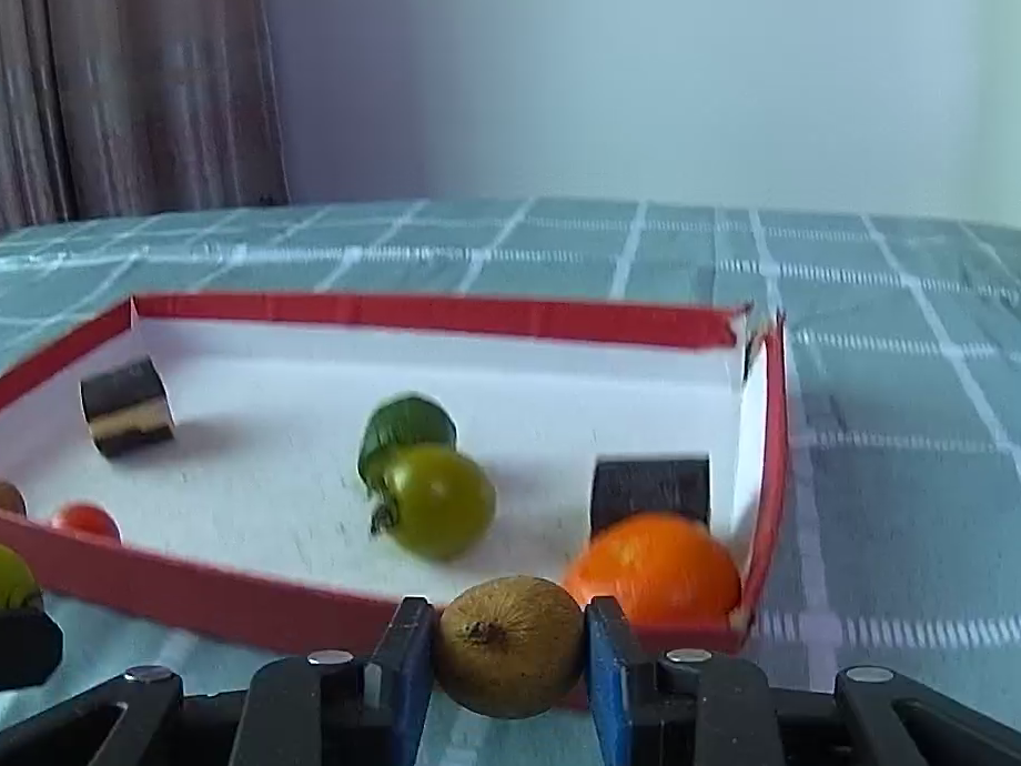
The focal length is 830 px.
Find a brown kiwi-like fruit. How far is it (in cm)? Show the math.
Pixel: (508, 644)
Opposite edges: (509, 576), (509, 719)
Size in the image = 719 - 576 = 143 px
Physical size ≈ 2.3 cm
Depth = focal length * physical size / size in the image = 830 * 2.3 / 143 = 13.3 cm
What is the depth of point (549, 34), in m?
1.113
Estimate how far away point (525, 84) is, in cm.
116.4
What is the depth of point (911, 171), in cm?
95.6
